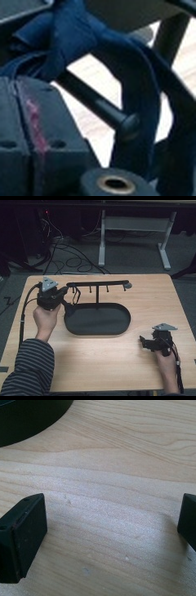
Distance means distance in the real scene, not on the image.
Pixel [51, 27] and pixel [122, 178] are 0.049 metres apart.
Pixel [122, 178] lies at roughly 0.077 metres from the camera.
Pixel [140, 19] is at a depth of 0.169 metres.
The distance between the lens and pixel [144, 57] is 0.117 metres.
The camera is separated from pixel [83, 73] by 0.428 metres.
